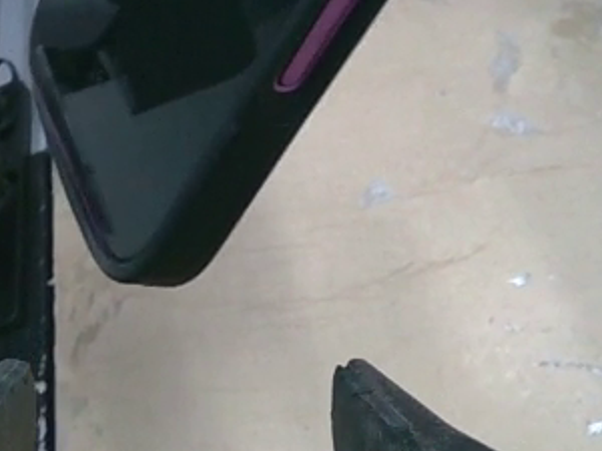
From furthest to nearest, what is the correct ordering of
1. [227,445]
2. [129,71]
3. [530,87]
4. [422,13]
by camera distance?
[422,13] > [530,87] > [227,445] > [129,71]

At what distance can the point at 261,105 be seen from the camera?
0.115 m

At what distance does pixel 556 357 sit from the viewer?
0.353 metres

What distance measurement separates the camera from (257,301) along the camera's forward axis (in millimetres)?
415

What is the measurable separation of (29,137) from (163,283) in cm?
43.6

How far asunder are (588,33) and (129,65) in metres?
0.351

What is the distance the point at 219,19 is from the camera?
12.1 cm

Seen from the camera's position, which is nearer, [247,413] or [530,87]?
[247,413]

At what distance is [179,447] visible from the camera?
15.04 inches

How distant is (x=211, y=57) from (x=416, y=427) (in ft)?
0.185

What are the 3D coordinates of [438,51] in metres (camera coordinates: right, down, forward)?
(0.069, -0.090, 0.471)

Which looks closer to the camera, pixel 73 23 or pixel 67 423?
pixel 73 23

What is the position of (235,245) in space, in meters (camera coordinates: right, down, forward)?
(-0.034, 0.010, 0.440)

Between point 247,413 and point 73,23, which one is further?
point 247,413

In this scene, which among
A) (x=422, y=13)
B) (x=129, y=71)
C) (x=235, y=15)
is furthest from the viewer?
(x=422, y=13)

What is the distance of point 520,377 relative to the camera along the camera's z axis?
352mm

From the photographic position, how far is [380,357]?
377mm

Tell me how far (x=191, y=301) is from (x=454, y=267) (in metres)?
0.128

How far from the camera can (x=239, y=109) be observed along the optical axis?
4.54 inches

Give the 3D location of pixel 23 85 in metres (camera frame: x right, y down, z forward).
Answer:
(-0.184, -0.093, 0.563)

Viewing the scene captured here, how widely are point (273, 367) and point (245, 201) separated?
27.5cm

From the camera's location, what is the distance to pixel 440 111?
446 mm

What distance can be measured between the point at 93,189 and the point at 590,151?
0.306 meters
